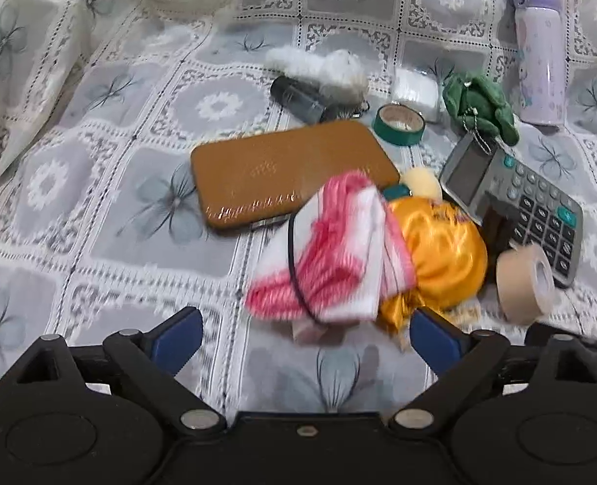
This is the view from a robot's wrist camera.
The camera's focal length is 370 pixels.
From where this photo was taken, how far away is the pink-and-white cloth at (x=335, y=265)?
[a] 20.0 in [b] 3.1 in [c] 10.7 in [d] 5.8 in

d

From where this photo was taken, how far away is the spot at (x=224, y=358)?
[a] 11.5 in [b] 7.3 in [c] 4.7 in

b

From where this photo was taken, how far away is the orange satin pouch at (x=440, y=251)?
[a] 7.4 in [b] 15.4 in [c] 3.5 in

a

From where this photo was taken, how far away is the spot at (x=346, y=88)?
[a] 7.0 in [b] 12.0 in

b

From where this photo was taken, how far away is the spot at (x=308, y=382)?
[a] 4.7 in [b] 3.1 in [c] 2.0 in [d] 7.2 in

d

